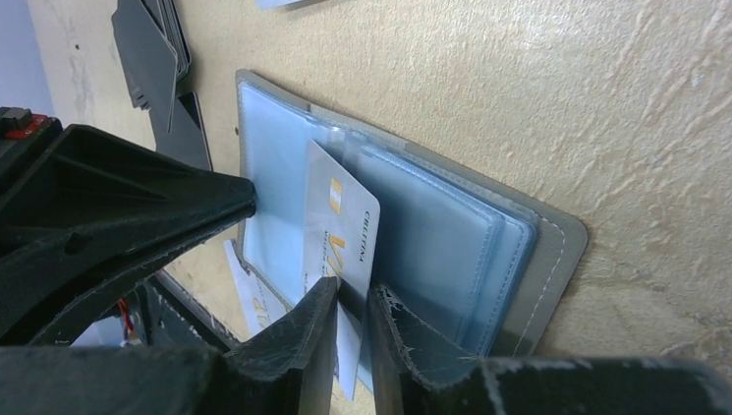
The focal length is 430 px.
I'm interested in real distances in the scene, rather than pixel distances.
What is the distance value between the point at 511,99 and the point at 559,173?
0.072 ft

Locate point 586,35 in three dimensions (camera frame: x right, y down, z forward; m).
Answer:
(0.047, -0.037, 0.093)

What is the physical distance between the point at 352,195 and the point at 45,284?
4.13 inches

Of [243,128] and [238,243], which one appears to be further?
[238,243]

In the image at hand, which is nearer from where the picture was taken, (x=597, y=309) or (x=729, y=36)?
(x=729, y=36)

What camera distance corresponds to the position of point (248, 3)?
18.2cm

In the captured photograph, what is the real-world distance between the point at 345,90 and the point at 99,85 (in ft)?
1.11

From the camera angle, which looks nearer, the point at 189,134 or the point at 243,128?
the point at 243,128

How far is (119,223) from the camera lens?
15.3 cm

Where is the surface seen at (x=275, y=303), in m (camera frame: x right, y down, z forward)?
(-0.048, 0.051, 0.225)

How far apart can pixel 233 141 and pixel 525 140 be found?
0.517 ft

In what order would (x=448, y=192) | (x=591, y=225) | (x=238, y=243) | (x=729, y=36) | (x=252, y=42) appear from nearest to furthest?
(x=729, y=36)
(x=591, y=225)
(x=448, y=192)
(x=252, y=42)
(x=238, y=243)

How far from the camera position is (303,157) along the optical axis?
6.45 inches

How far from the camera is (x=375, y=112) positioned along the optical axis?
0.469ft

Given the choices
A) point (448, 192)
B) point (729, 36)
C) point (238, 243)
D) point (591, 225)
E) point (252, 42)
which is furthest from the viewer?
point (238, 243)

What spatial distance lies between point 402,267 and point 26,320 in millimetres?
126

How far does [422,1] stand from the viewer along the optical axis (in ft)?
0.39

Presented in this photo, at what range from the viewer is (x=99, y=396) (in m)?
0.03

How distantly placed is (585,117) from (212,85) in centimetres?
18.6

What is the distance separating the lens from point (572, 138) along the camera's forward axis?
10.0 centimetres

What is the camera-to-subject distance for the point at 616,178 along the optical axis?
95mm

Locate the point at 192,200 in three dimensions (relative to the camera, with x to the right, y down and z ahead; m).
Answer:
(-0.075, -0.003, 0.182)

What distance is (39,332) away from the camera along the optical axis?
0.456ft
